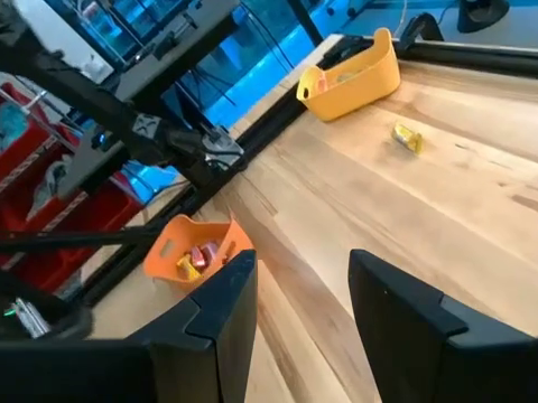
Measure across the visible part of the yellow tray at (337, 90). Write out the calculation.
Real span ≈ 14.4 cm
Opposite edges: (305, 105), (395, 55)
Span in the image = √((395 - 305)² + (105 - 55)²) = 103 px
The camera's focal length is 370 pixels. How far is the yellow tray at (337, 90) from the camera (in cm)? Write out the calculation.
Distance = focal length × real span / span in the image = 370 × 14.4 / 103 = 51.7 cm
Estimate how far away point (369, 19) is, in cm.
284.8
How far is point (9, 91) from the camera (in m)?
1.894
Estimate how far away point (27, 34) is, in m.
0.447
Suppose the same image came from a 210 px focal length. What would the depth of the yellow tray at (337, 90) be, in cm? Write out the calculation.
Distance = focal length × real span / span in the image = 210 × 14.4 / 103 = 29.4 cm
